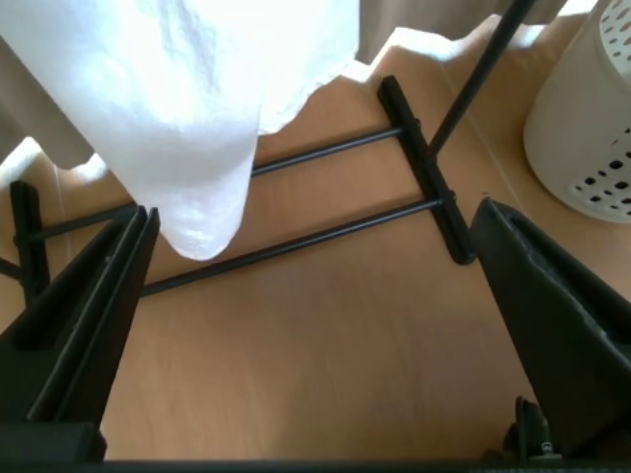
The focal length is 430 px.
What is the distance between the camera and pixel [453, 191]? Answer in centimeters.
about 81.9 centimeters

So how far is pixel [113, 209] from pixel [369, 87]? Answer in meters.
about 0.580 meters

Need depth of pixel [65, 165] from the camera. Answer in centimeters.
about 78.9 centimeters

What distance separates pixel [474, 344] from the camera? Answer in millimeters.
about 758 millimeters

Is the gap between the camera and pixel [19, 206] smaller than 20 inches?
no

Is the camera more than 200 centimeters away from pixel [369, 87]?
no

